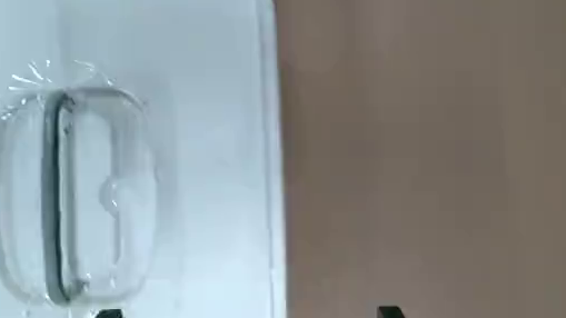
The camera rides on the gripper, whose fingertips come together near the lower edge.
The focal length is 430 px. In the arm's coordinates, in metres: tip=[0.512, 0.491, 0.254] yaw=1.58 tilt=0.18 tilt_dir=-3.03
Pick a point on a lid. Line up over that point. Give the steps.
Lid: at (105, 129)
Spot straight below the gripper: (267, 263)
Gap right in the image ≈ -0.097 m
Gap up in the image ≈ 0.080 m
Image right, in the arm's axes = (cos(yaw), sin(yaw)) = (cos(1.58), sin(1.58)) = (-0.009, 1.000)
Image up, in the arm's axes = (-sin(yaw), cos(yaw)) = (-1.000, -0.009)
Move = gap right × image right + gap up × image up = -0.097 × (-0.009, 1.000) + 0.080 × (-1.000, -0.009) = (-0.079, -0.098) m
Goal = tip + move = (0.512, 0.491) + (-0.079, -0.098) = (0.433, 0.393) m
Length of the move = √((-0.079)² + (-0.098)²) = 0.126 m
Lined up before the move (within 0.02 m)? 0.126 ≥ 0.02, so no
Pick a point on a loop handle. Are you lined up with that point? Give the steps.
Loop handle: at (51, 197)
Spot straight below the gripper: (267, 263)
Gap right in the image ≈ -0.124 m
Gap up in the image ≈ 0.039 m
Image right, in the arm's axes = (cos(yaw), sin(yaw)) = (cos(1.58), sin(1.58)) = (-0.009, 1.000)
Image up, in the arm's axes = (-sin(yaw), cos(yaw)) = (-1.000, -0.009)
Move = gap right × image right + gap up × image up = -0.124 × (-0.009, 1.000) + 0.039 × (-1.000, -0.009) = (-0.038, -0.124) m
Goal = tip + move = (0.512, 0.491) + (-0.038, -0.124) = (0.474, 0.367) m
Length of the move = √((-0.038)² + (-0.124)²) = 0.130 m
Lined up (within 0.02 m)? 0.130 ≥ 0.02, so no
